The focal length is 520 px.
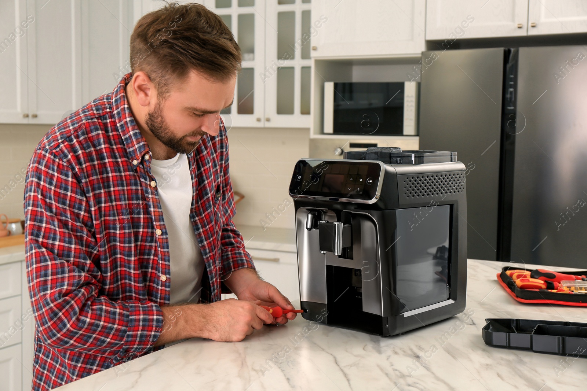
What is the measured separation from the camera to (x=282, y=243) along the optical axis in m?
2.92

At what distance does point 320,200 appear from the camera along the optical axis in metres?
1.14

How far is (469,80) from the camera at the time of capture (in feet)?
8.20

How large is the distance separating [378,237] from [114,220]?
0.55 m

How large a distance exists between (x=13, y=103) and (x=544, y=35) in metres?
2.61

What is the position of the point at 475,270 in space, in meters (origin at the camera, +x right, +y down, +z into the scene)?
(0.58, 0.24, 1.66)

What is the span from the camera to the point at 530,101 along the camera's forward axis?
2.38m

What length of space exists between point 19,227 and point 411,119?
215 centimetres

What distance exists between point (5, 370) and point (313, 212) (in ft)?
6.76

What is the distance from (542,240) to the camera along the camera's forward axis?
2.40 meters

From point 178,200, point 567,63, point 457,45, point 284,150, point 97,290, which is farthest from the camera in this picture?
point 284,150

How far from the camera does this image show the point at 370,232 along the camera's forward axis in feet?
3.54

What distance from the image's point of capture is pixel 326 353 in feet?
3.32

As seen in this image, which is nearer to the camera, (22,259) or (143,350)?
(143,350)

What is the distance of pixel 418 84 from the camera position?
8.84 feet

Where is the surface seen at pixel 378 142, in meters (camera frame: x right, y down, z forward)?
(0.46, -0.29, 2.86)

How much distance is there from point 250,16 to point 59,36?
1.08 metres

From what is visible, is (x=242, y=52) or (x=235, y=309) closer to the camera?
(x=235, y=309)

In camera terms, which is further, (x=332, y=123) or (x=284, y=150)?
(x=284, y=150)

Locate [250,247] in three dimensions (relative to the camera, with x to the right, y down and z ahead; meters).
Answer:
(-0.25, 0.30, 2.96)

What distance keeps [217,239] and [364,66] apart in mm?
2128

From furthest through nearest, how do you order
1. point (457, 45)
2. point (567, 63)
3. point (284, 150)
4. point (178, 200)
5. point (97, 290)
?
point (284, 150), point (457, 45), point (567, 63), point (178, 200), point (97, 290)

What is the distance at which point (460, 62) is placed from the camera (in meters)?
2.51
